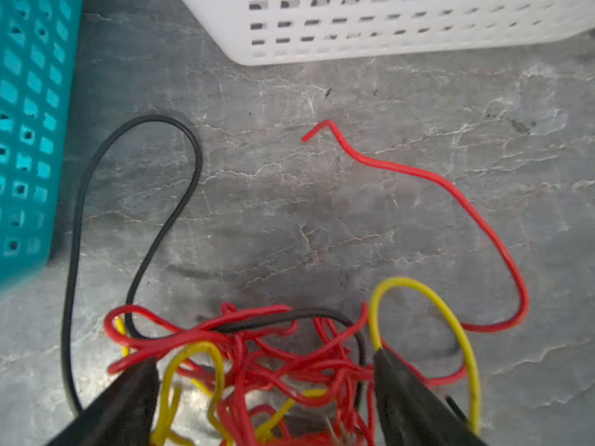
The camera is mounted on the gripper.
What's nearer the camera in this picture, the spot at pixel [96, 390] or the spot at pixel [130, 402]? Answer: spot at pixel [130, 402]
depth of the spot at pixel [25, 371]
Give it in cm. Just the number. Answer: 12.6
What's the depth to the spot at pixel [273, 40], in cm? Just the number. Answer: 11.3
